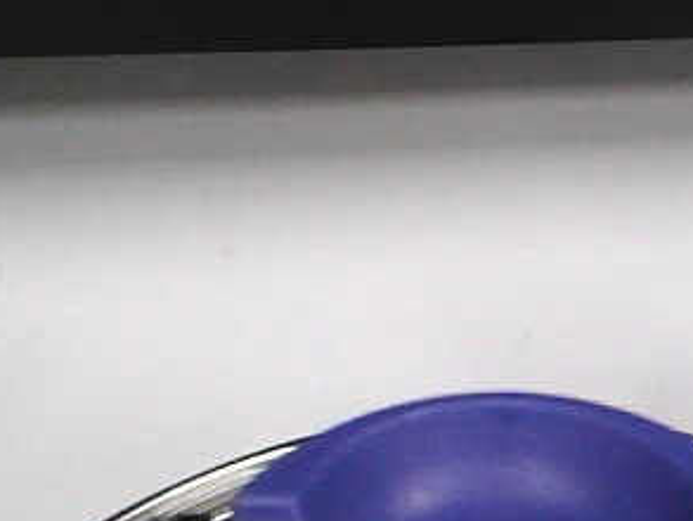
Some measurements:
Query: How far away does the point at <206, 5> sit from the point where this was shot? Use centimeters. Answer in JSON.
Result: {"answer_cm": 30.3}
Query: How much is the distance from the point at <206, 5> to the point at <412, 131>? Use centimeters. Answer in JSON.
Result: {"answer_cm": 10.2}
Query: What's the z-distance of the point at <223, 204> from the camera? Use centimeters. Answer in JSON.
Result: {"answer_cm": 38.7}
Query: Estimate the distance between the camera and the point at <457, 17>. Use centimeters. Answer in JSON.
Result: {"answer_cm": 31.1}
Query: Estimate how far from the lens the point at <412, 131> is. Use centimeters. Answer in JSON.
Result: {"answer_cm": 38.5}
Query: How far away from the viewer does the point at <131, 368> sit? Use centimeters. Answer in JSON.
Result: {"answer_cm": 40.1}
Query: How far is the point at <306, 417> from me, looking through this camera? Use centimeters. Answer in JSON.
Result: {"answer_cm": 41.2}
